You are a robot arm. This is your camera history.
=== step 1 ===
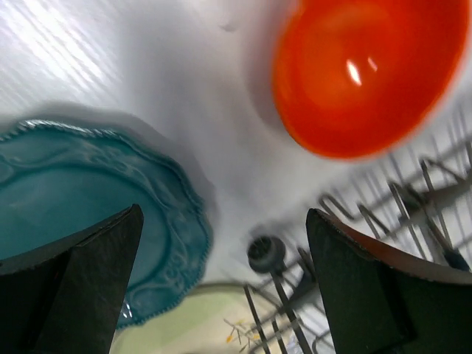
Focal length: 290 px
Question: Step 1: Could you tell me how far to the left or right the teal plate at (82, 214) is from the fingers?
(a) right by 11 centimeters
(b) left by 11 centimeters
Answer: b

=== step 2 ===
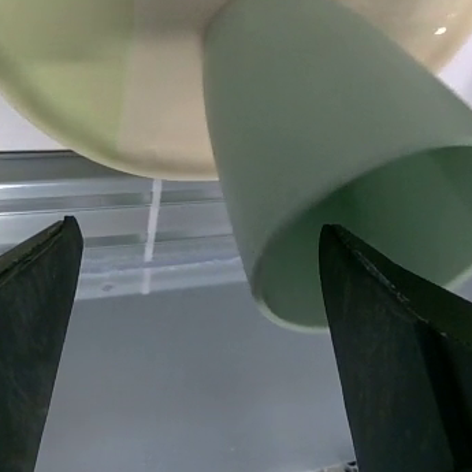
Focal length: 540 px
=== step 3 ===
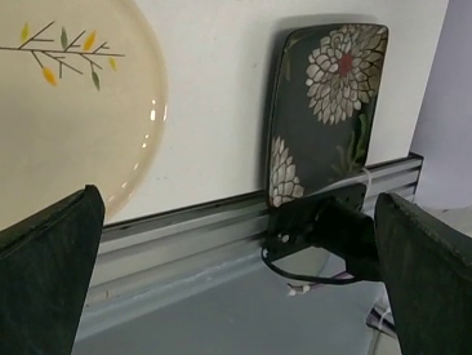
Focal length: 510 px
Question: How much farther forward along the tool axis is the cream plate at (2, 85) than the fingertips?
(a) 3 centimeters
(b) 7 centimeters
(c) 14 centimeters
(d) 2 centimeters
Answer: c

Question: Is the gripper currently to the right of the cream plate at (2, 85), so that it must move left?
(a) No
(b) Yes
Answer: b

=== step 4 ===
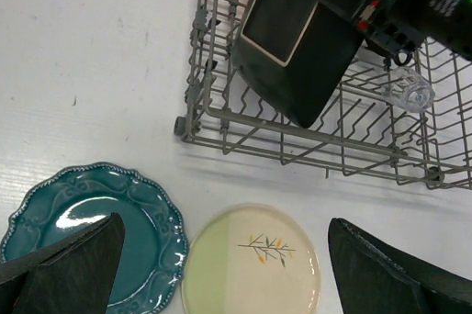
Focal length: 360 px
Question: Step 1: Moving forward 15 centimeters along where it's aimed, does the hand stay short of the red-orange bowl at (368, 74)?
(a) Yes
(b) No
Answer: b

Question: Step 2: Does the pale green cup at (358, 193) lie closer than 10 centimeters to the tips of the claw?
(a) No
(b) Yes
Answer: b

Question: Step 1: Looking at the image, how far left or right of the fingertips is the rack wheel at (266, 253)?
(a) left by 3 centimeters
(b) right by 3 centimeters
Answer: b

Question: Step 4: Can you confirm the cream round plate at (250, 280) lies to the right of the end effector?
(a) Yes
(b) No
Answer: a

